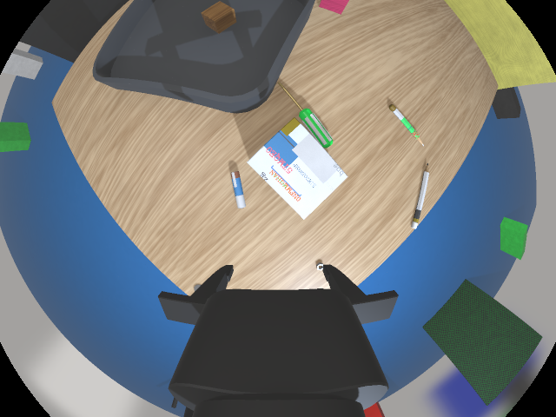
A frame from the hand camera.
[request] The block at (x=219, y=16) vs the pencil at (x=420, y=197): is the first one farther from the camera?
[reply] nope
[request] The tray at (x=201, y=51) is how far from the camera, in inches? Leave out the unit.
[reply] 7
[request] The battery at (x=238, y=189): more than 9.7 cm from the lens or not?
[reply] yep
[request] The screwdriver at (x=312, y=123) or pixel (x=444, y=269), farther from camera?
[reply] pixel (x=444, y=269)
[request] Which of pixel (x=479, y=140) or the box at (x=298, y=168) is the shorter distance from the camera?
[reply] box at (x=298, y=168)
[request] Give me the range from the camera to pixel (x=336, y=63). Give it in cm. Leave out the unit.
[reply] 20
